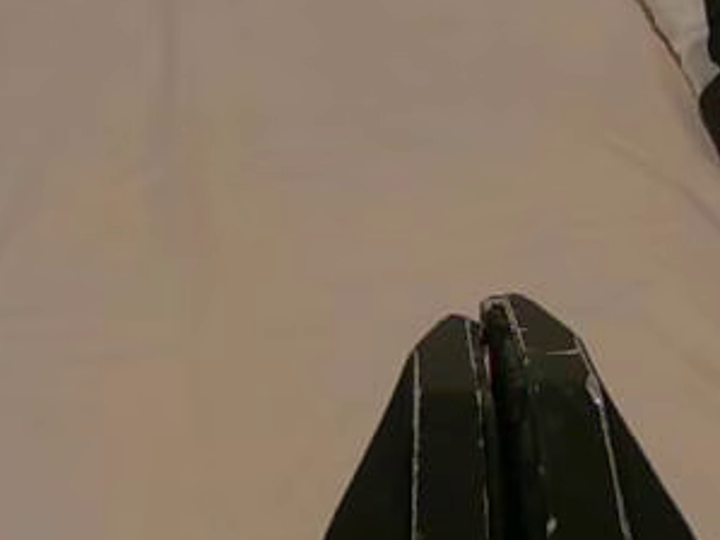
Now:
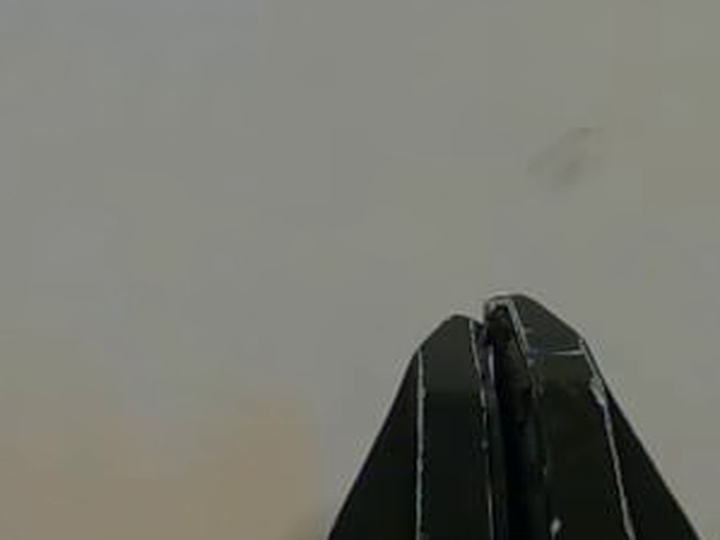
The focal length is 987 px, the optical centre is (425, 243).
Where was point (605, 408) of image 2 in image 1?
on the gripper
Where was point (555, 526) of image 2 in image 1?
on the gripper
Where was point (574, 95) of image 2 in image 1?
hidden
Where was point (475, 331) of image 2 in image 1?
on the gripper
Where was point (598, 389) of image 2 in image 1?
on the gripper
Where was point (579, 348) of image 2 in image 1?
on the gripper
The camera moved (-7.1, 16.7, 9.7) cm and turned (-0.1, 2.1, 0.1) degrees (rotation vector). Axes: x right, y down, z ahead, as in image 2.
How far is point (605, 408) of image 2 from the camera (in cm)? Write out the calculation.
In image 1: it moves with the camera, so can't triangulate
Depth by eye ≈ 7.9 cm
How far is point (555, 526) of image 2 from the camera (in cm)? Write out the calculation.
In image 1: it moves with the camera, so can't triangulate
Depth by eye ≈ 7.1 cm
